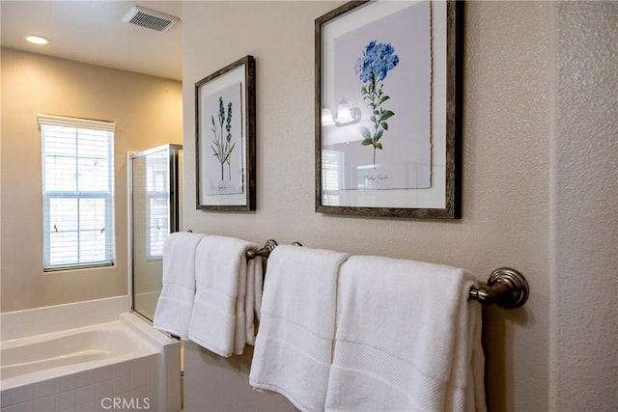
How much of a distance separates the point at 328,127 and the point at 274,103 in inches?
11.6

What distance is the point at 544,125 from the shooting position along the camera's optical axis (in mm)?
633

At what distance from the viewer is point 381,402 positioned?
2.41 feet

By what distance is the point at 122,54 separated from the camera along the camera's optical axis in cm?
284

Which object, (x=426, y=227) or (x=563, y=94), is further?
(x=426, y=227)

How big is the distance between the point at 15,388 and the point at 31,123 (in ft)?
6.10

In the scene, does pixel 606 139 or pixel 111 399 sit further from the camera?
pixel 111 399

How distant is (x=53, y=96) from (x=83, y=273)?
1.38 m

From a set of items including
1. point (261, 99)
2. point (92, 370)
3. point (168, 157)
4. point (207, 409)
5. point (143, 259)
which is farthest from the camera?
point (143, 259)

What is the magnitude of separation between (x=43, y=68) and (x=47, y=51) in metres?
0.14

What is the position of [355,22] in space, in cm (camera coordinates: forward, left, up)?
(94, -11, 45)

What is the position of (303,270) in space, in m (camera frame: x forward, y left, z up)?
(0.92, 0.01, -0.16)

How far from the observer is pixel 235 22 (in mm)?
1399

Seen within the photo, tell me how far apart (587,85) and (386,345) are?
531 millimetres

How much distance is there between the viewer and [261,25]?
127 centimetres

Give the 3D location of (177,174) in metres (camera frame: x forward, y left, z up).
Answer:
(2.49, 0.86, 0.21)

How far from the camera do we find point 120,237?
3.20m

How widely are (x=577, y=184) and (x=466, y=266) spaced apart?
0.26 meters

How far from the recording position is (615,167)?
51 centimetres

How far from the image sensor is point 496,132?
70cm

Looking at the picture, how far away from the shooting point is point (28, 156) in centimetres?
279

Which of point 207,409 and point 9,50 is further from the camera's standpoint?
point 9,50

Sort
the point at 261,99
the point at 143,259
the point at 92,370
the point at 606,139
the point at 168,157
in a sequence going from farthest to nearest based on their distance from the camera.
the point at 143,259
the point at 168,157
the point at 92,370
the point at 261,99
the point at 606,139
